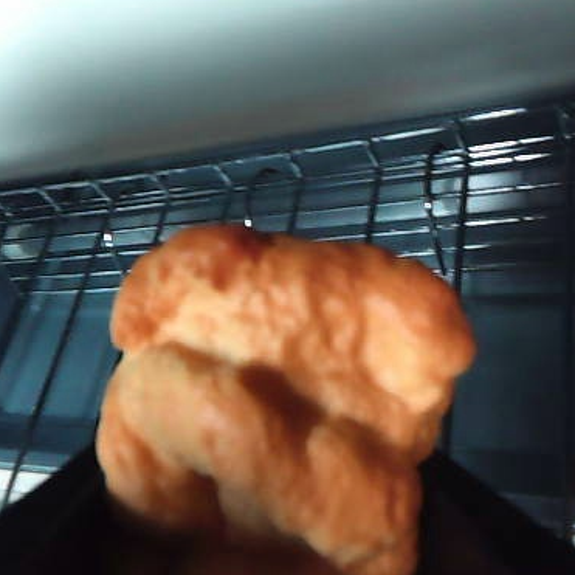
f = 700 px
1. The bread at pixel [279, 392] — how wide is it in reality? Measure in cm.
approx. 4.3cm
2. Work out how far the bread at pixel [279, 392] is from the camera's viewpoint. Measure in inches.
approx. 3.4in
